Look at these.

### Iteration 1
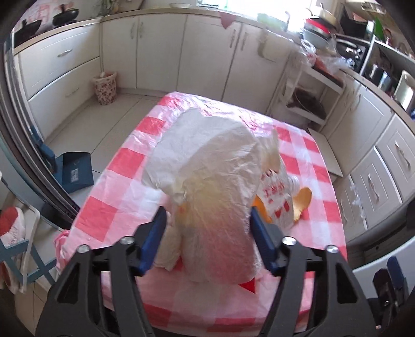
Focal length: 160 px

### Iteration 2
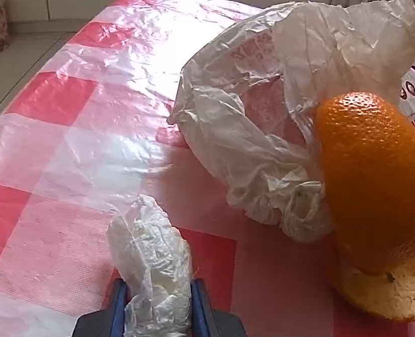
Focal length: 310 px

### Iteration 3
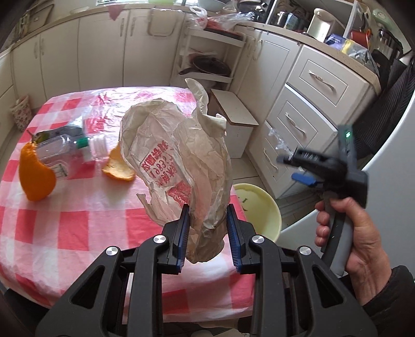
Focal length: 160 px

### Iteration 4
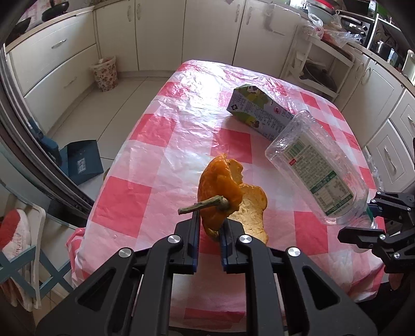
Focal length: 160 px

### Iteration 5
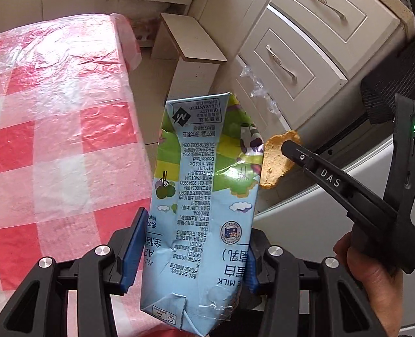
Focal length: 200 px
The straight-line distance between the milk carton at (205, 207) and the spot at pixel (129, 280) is 4.9cm.
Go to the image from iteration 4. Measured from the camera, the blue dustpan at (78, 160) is 63.1cm away.
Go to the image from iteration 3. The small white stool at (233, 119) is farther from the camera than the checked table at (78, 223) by 60.0cm.
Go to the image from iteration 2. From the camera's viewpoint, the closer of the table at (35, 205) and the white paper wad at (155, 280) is the white paper wad.
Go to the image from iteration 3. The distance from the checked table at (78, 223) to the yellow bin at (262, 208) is 52.6cm.
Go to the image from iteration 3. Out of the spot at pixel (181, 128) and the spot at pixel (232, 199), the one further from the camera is the spot at pixel (232, 199).
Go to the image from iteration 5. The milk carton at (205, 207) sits 9.5cm from the camera.
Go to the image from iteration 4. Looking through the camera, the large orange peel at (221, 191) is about 8.2cm away.
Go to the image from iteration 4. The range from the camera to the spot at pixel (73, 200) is 40.6cm.
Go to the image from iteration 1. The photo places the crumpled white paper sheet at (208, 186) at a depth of 12.2cm.
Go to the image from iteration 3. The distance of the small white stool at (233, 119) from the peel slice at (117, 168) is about 64.5cm.
